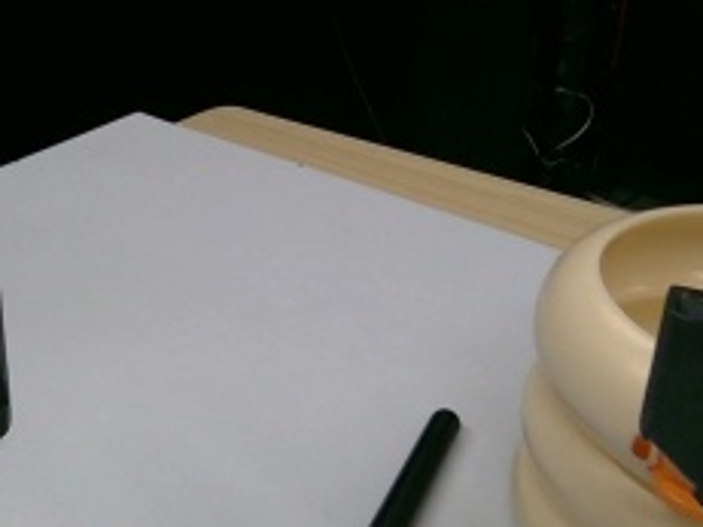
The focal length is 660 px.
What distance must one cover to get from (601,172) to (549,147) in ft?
0.71

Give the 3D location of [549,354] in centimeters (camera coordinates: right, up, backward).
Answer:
(4.9, -2.3, -17.7)

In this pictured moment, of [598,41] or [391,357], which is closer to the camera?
[391,357]

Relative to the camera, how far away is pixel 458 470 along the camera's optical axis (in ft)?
0.81

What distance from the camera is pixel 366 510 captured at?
0.764ft

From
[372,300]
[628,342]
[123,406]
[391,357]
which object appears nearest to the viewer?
[628,342]

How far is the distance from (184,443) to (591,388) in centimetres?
16.0

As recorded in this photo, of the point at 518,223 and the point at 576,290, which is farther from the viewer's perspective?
the point at 518,223

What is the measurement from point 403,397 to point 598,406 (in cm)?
12.4

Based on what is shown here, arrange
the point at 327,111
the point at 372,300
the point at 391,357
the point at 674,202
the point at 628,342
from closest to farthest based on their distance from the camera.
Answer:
the point at 628,342 < the point at 391,357 < the point at 372,300 < the point at 327,111 < the point at 674,202

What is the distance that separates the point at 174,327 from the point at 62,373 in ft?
0.19

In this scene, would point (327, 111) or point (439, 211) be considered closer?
point (439, 211)

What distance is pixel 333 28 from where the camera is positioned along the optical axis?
1329 millimetres

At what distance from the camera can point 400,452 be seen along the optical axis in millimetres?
254

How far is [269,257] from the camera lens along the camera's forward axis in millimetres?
370

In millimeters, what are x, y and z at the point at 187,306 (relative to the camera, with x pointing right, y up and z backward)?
(-85, -22, -334)

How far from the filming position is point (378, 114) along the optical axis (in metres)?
1.46

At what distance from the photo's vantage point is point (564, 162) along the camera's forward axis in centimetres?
159.9

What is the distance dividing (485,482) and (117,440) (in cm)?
14.2

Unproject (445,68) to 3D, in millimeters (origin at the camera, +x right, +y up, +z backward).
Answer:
(188, 399, -1387)

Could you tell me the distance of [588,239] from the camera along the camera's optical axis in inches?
7.69

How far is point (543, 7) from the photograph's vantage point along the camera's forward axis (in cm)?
139.9
